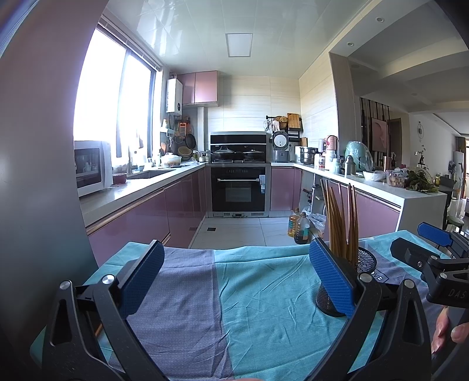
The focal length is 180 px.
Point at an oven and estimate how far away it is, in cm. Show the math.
Pixel: (240, 188)
Endpoints: (211, 190), (269, 190)
Size in the image = 269 - 211 = 58 px
Real size ≈ 80.9 cm
Distance from the camera = focal length * real size / size in the image = 180 * 80.9 / 58 = 251.1 cm
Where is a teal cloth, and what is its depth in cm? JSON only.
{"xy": [279, 335], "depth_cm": 19.1}
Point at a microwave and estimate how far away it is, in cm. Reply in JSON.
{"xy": [93, 170], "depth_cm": 63.8}
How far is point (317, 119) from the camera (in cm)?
214.9
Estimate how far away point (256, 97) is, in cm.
269.4
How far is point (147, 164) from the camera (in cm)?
179.0
